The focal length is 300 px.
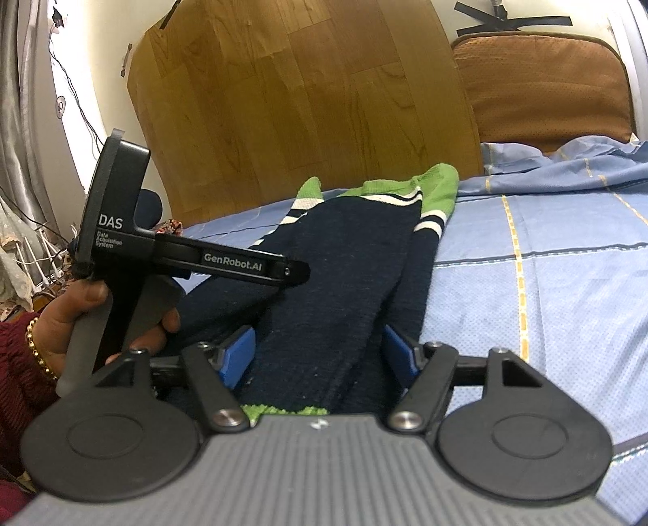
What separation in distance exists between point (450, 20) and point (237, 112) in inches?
18.05

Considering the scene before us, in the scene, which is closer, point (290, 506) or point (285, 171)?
point (290, 506)

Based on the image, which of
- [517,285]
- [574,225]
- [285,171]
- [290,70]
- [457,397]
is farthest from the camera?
[285,171]

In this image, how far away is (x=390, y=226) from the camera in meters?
0.268

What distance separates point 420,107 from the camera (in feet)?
1.421

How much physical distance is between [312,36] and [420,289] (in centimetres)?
49.5

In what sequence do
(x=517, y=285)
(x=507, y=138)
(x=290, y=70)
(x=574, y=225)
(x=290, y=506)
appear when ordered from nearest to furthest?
1. (x=290, y=506)
2. (x=517, y=285)
3. (x=574, y=225)
4. (x=507, y=138)
5. (x=290, y=70)

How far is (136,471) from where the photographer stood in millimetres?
36

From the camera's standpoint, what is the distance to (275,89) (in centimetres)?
51.3

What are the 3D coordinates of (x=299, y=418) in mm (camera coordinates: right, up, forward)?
(-3, -33, 56)

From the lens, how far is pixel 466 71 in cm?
36.9

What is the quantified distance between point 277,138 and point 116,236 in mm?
474

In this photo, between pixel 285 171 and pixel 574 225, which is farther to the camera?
pixel 285 171

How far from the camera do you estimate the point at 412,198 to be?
0.326 metres

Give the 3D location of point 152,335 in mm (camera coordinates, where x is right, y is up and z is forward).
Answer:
(-121, -57, 195)

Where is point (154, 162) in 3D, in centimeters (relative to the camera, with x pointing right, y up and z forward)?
(-44.9, 27.0, 72.8)

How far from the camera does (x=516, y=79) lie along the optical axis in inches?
13.19

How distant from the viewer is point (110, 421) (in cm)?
4.7

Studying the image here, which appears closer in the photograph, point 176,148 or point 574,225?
point 574,225

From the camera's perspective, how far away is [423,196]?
33.7cm

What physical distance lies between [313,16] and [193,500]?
607 mm

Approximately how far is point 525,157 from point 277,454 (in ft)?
1.524

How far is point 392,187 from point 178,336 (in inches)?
13.30
